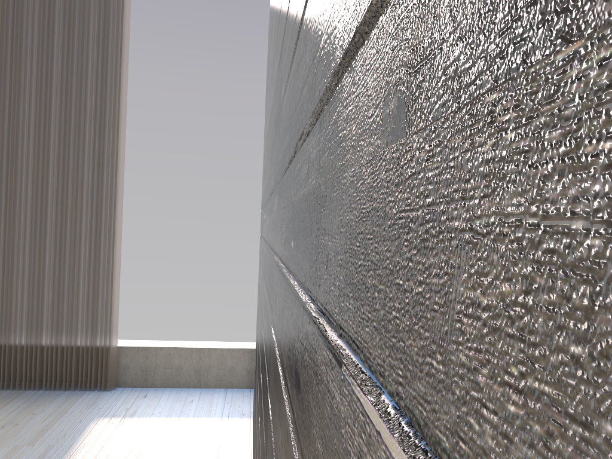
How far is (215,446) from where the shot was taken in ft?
8.27

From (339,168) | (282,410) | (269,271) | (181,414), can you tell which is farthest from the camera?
(181,414)

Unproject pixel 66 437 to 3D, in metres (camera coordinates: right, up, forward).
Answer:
(-1.15, -1.00, 2.55)

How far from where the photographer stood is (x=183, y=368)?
3.38m

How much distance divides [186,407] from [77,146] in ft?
5.55

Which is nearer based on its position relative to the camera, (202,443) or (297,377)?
(297,377)

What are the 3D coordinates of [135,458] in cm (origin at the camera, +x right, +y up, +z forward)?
(-76, -102, 236)

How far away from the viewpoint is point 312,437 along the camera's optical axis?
0.31 meters

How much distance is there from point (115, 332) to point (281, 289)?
291 centimetres

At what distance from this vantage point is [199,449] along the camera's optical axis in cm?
248

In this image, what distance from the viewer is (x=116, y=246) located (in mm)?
3271

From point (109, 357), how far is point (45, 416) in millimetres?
520

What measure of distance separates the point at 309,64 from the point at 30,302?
3.30 metres

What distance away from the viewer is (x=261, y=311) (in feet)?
5.91

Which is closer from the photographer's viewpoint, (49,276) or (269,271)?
(269,271)

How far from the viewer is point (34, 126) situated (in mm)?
3199

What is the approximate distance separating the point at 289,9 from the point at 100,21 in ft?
9.61

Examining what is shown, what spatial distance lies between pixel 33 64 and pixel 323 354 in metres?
3.54

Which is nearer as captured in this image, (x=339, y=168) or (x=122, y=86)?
(x=339, y=168)

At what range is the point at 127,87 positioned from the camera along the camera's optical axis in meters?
3.30

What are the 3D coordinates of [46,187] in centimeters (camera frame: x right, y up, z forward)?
(-157, 25, 322)

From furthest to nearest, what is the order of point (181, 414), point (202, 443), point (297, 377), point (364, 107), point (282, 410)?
point (181, 414)
point (202, 443)
point (282, 410)
point (297, 377)
point (364, 107)

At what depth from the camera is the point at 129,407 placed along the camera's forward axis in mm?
2998
